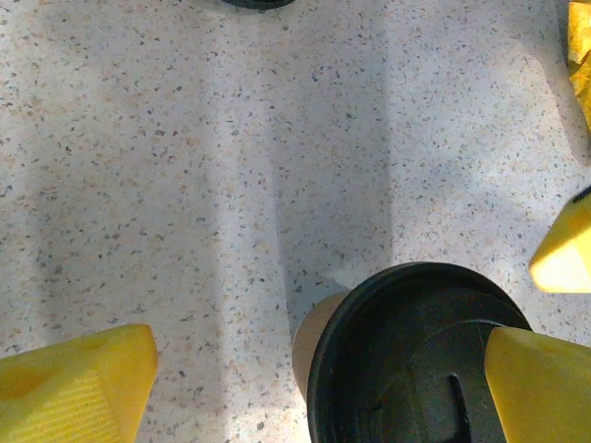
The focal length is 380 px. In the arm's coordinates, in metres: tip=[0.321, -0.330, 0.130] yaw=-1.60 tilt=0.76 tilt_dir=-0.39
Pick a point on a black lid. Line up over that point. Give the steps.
Black lid: at (398, 368)
Spot straight below the gripper: (250, 318)
Offset right in the picture ~ 0.027 m
Offset up in the picture ~ -0.008 m
Picture right, in the arm's axes = (cos(yaw), sin(yaw)) = (cos(-1.60), sin(-1.60)) = (-0.029, -1.000)
Picture up, in the arm's axes = (-sin(yaw), cos(yaw)) = (1.000, -0.029)
Move = offset right * picture right + offset up * picture up = 0.027 * (-0.029, -1.000) + (-0.008) * (1.000, -0.029) = (-0.009, -0.027) m
Goal = tip + move = (0.321, -0.330) + (-0.009, -0.027) = (0.312, -0.357) m
Length of the move = sqrt((-0.009)**2 + (-0.027)**2) = 0.028 m
Lined up to begin with (within 0.02 m)? 0.028 >= 0.02, so no
